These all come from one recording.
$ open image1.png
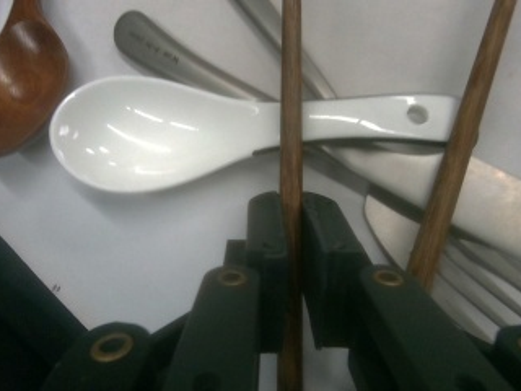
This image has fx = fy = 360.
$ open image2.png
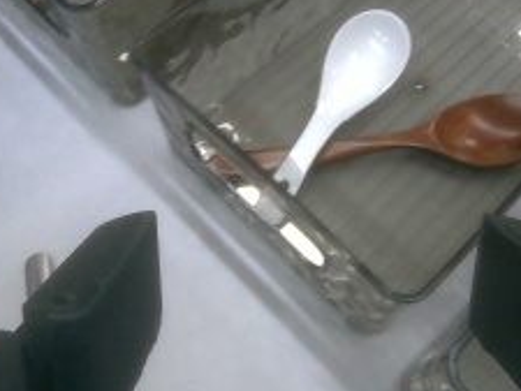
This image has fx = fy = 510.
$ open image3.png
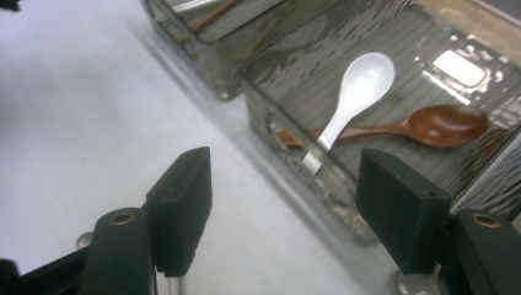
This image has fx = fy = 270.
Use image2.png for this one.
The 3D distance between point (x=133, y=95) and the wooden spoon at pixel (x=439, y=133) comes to 0.168 metres.
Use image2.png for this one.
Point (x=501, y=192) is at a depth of 0.261 metres.
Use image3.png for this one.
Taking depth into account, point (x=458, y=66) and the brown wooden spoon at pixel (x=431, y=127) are 0.104 metres apart.
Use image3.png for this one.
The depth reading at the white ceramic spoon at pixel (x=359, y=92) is 0.245 metres.
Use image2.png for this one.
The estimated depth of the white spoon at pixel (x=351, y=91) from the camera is 0.271 metres.
